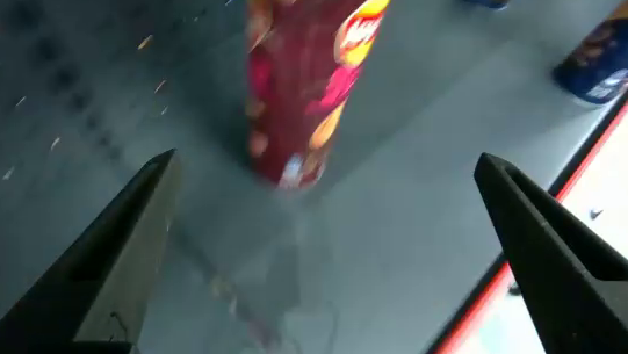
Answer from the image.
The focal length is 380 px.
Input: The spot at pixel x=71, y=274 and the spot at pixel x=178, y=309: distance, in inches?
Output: I get 8.2 in.
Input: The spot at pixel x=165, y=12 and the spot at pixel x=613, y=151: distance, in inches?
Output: I get 18.3 in.
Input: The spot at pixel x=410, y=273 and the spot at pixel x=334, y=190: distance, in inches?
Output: I get 3.6 in.
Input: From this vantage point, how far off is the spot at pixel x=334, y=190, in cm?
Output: About 33.0 cm.
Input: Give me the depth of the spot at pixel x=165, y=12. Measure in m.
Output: 0.279 m.
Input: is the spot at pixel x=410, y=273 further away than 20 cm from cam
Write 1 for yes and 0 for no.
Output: 1
